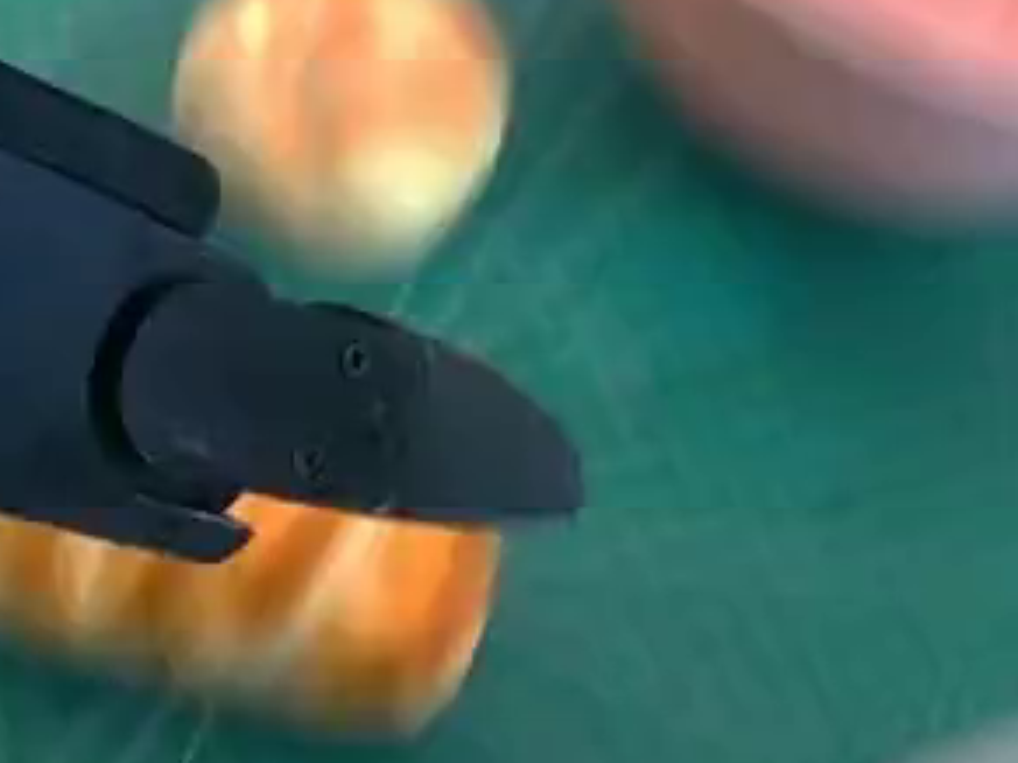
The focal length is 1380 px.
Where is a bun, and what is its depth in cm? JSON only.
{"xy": [337, 92], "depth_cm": 30.4}
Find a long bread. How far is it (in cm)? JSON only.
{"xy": [232, 610], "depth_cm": 23.6}
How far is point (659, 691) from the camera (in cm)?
28.6
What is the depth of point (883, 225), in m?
0.365
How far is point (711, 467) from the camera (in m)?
0.318
